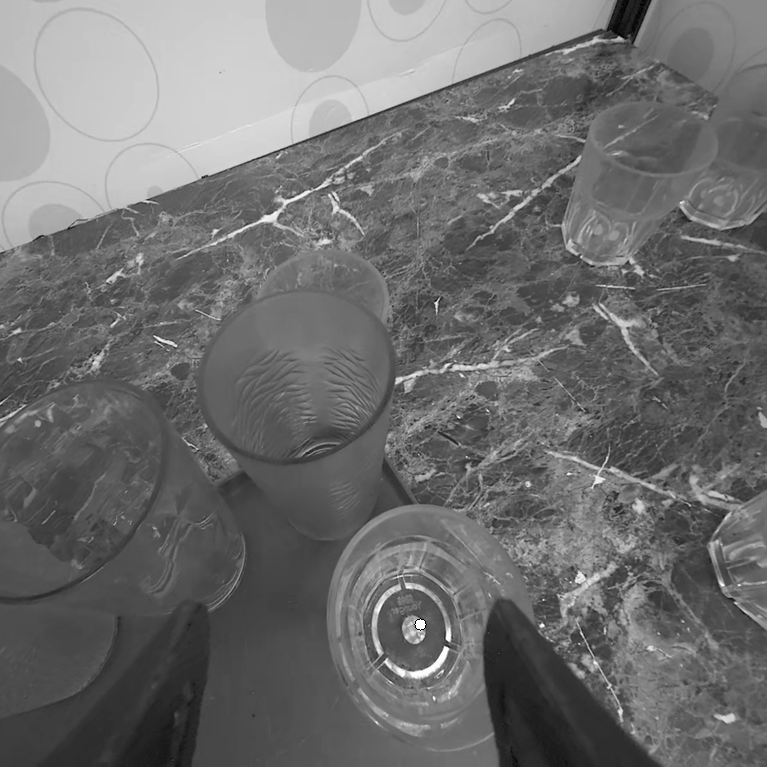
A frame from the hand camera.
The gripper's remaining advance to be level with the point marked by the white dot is 10 cm.
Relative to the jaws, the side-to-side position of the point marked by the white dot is 5 cm to the right.
